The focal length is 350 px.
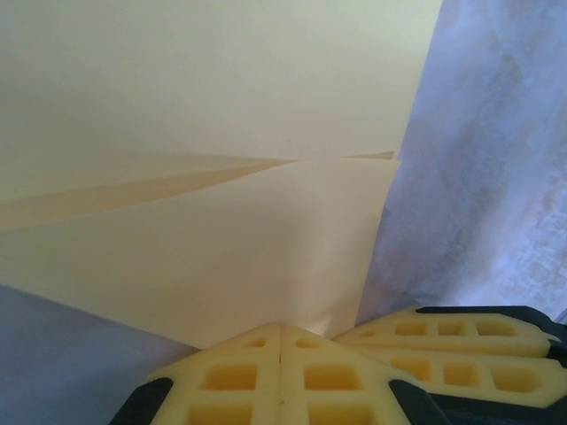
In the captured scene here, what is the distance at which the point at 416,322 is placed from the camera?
10.5 centimetres

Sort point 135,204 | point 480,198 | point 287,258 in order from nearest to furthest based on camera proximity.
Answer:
point 135,204 → point 287,258 → point 480,198

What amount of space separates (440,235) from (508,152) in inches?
1.86

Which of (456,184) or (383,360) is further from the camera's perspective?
(456,184)

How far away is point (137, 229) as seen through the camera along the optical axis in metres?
0.060

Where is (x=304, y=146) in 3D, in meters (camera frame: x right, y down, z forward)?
(0.006, -0.015, 0.076)

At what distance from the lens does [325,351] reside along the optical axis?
0.074 m

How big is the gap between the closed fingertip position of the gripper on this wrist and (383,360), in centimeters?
2.7

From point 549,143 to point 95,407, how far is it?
8.16 inches

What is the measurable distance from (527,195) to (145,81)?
0.625 ft

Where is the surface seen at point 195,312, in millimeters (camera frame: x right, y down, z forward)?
(-18, 21, 74)

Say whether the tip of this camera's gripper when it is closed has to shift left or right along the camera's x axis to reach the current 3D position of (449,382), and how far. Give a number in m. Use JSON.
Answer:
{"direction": "right", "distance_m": 0.039}

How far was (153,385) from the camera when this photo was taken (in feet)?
0.199

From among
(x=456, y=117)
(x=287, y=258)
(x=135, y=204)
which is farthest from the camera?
(x=456, y=117)

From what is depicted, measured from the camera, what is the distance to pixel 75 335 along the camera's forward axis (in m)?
0.060

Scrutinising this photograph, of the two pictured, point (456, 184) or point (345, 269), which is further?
point (456, 184)

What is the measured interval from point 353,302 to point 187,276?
61 millimetres

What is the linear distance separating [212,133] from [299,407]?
0.048m

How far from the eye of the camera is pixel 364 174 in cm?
9.1

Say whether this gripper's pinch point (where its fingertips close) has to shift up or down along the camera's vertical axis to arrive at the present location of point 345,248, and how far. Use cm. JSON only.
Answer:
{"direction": "up", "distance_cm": 2.5}

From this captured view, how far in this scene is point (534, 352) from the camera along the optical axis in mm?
80

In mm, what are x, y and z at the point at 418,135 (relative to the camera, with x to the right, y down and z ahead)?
(40, -23, 99)

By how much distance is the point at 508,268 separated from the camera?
20.1 cm

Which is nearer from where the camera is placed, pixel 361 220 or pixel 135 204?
pixel 135 204

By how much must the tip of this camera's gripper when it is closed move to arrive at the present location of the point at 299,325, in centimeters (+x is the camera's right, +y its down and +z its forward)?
(0.5, -0.3, 0.5)

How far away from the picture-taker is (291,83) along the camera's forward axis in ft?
0.222

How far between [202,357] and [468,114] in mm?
106
